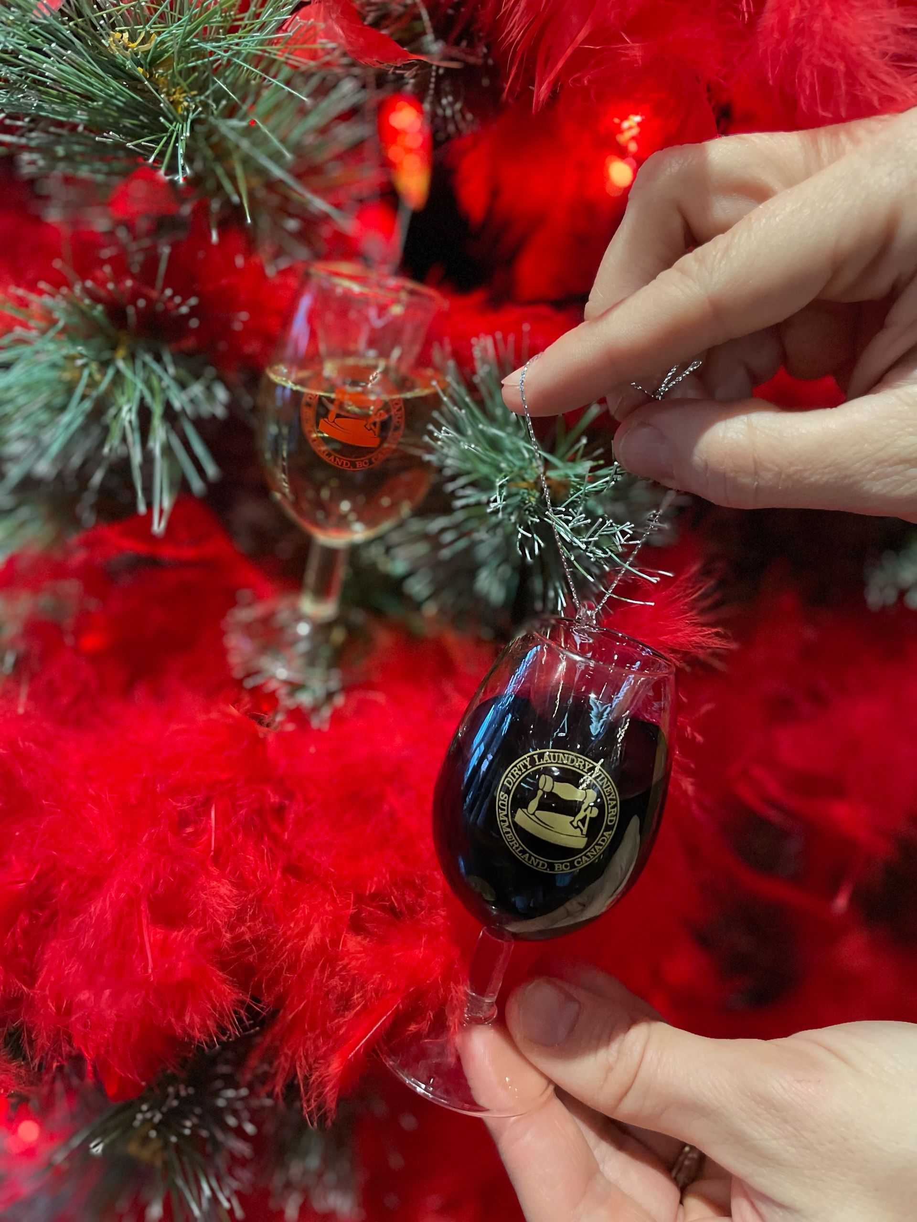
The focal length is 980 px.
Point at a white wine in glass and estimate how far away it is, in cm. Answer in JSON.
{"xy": [337, 450], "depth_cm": 20.8}
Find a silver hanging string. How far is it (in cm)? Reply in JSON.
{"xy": [548, 501], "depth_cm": 18.4}
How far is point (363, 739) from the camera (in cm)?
21.3
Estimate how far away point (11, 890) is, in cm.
17.8
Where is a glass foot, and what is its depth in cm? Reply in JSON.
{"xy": [466, 1068], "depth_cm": 19.7}
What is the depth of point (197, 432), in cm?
25.0
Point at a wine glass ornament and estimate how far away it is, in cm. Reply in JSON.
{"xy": [540, 814], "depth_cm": 16.4}
